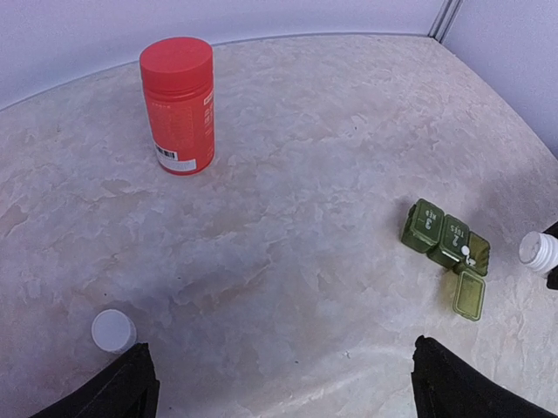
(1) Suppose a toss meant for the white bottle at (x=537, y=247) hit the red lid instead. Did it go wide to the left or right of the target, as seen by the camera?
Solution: left
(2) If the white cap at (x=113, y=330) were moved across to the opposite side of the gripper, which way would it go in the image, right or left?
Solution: right
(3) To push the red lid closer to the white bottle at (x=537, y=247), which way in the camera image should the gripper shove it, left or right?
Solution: right
